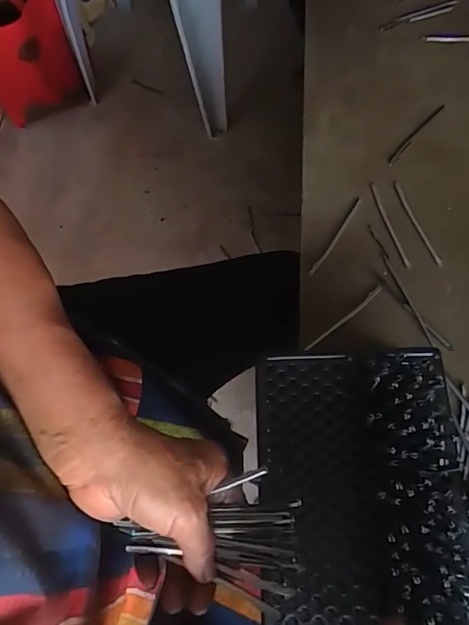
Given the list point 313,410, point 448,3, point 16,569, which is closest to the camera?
point 16,569

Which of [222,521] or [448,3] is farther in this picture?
[448,3]

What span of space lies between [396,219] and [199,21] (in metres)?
0.734

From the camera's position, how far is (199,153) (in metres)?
1.157

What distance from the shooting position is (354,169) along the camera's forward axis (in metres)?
0.516

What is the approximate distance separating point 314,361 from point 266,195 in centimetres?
77.5

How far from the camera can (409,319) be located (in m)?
0.457

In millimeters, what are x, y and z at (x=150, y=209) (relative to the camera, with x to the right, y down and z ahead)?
(-204, -251, 1099)

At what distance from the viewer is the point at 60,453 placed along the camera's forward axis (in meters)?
0.256

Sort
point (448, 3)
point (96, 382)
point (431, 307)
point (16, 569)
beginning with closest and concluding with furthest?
1. point (16, 569)
2. point (96, 382)
3. point (431, 307)
4. point (448, 3)

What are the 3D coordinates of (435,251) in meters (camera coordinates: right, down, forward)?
(0.215, -0.065, 0.482)

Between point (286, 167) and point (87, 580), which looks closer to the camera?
point (87, 580)

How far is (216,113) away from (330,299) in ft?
2.657

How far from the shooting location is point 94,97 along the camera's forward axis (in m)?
1.123

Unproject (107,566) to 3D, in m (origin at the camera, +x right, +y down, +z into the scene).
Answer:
(-0.089, 0.179, 0.317)

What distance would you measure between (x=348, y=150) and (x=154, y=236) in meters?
0.663

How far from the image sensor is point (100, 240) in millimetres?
1106

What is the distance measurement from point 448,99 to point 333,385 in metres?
0.419

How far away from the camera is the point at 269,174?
108.8 cm

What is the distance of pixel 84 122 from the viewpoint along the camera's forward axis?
3.777 ft

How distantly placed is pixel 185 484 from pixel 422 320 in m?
0.307

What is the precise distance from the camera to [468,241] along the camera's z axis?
1.588ft

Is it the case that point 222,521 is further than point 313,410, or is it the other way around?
point 313,410
